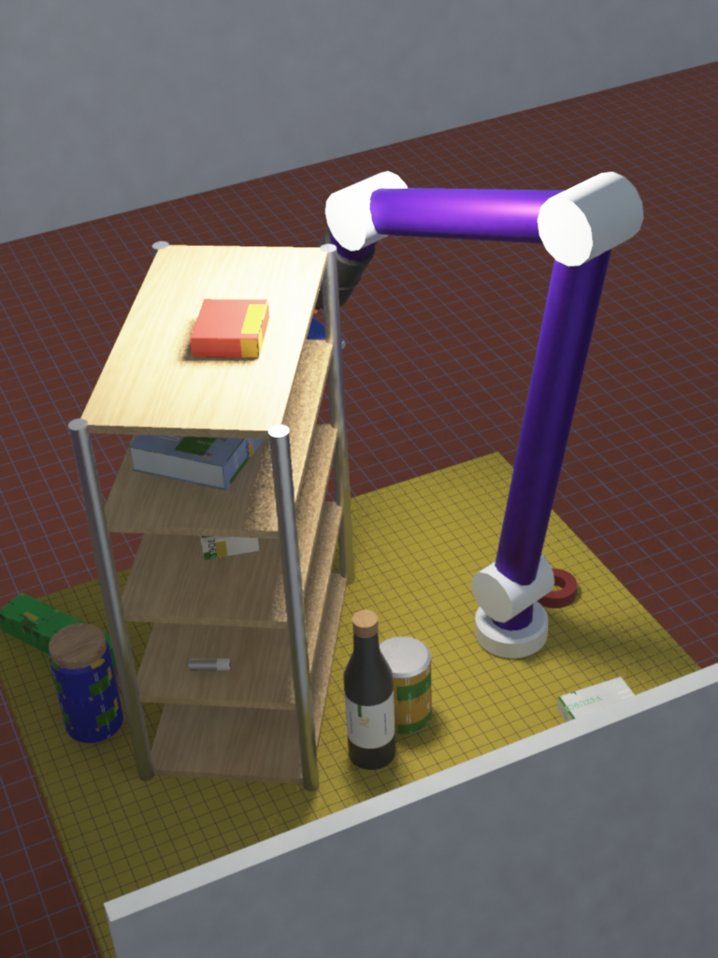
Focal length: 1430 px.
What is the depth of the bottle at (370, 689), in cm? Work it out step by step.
Actual size ≈ 5.9 cm
Endpoints: (344, 691), (392, 688)
Apparent size = √((392 − 344)² + (691 − 688)²) = 48 px
Distance from the camera = focal length × actual size / apparent size = 1430 × 5.9 / 48 = 175.8 cm
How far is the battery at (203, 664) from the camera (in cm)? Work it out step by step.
Actual size ≈ 5.1 cm
Endpoints: (188, 664), (230, 664)
Apparent size = 230 − 188 = 42 px
Distance from the camera = focal length × actual size / apparent size = 1430 × 5.1 / 42 = 173.6 cm
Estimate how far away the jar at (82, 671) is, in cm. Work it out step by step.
Actual size ≈ 16.0 cm
Endpoints: (72, 624), (98, 741)
Apparent size = √((98 − 72)² + (741 − 624)²) = 120 px
Distance from the camera = focal length × actual size / apparent size = 1430 × 16.0 / 120 = 190.7 cm
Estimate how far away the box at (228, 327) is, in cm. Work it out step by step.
Actual size ≈ 8.0 cm
Endpoints: (193, 327), (266, 327)
Apparent size = 266 − 193 = 73 px
Distance from the camera = focal length × actual size / apparent size = 1430 × 8.0 / 73 = 156.7 cm
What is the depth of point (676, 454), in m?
3.446
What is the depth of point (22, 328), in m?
4.036
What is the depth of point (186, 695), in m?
1.719
